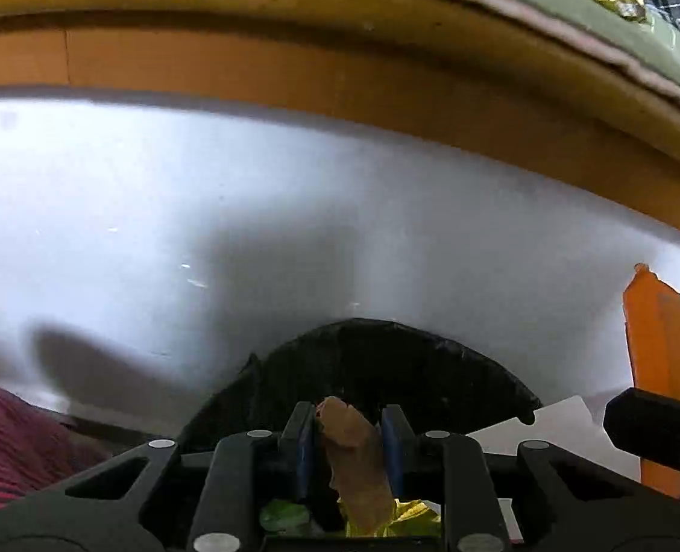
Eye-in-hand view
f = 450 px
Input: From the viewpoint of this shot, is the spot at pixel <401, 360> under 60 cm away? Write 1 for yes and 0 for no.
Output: 1
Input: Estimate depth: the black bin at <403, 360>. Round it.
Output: 35 cm
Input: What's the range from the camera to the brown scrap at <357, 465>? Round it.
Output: 13 cm
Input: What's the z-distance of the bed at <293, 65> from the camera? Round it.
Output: 16 cm
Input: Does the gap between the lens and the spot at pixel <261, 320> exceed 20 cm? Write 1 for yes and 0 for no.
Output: 1
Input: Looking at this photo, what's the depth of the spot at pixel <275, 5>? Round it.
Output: 13 cm
